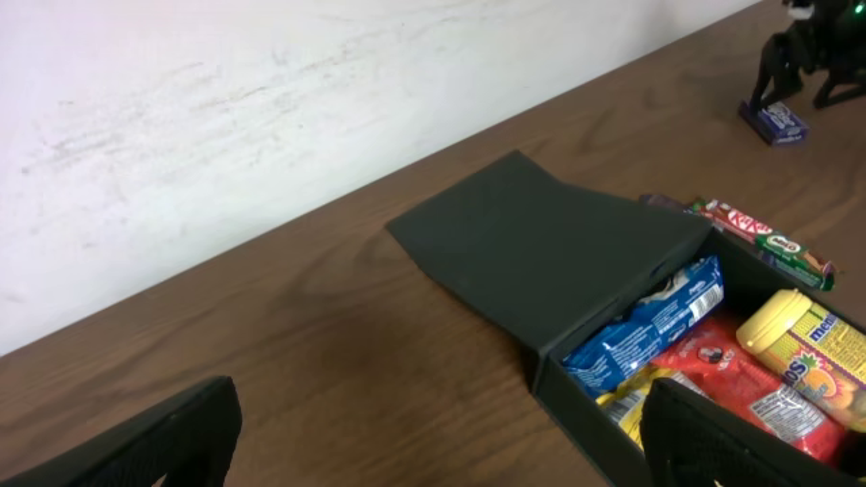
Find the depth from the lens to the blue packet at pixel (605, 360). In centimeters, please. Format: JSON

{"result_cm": 34.2}

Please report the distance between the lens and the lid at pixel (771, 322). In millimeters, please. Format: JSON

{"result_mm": 316}

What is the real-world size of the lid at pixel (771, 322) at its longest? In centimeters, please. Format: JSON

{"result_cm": 5.7}

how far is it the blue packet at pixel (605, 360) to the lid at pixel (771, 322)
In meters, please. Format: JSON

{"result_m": 0.120}

